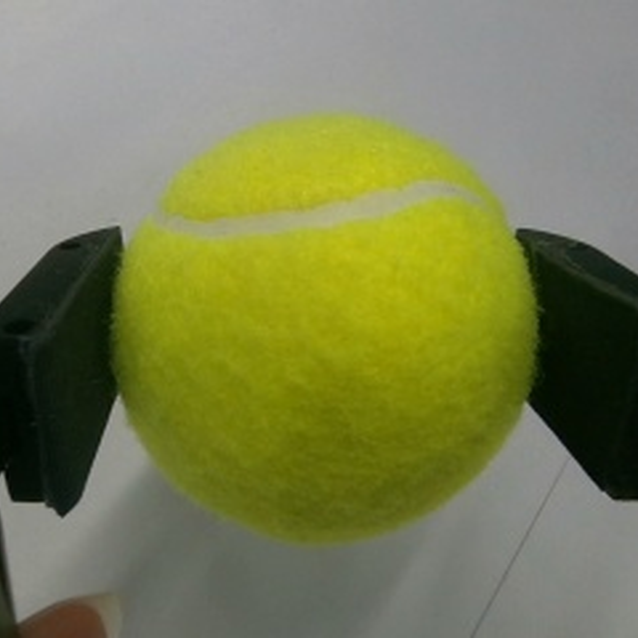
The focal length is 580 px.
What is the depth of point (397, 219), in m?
0.08
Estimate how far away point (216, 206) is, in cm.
8.4
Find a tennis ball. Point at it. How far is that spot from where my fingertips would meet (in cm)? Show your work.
Where the fingertips would meet: at (304, 294), depth ≈ 10.8 cm
Tennis ball: at (328, 312), depth ≈ 7.5 cm
Forward = object depth − fingertip depth = 7.5 − 10.8 = -3.3 cm
Right of the fingertips ≈ 0.2 cm
Down from the fingertips ≈ 0.4 cm
Distance = √(forward² + right² + down²) = √((-3.3)² + 0.2² + 0.4²) = 3.3 cm
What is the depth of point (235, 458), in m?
0.08
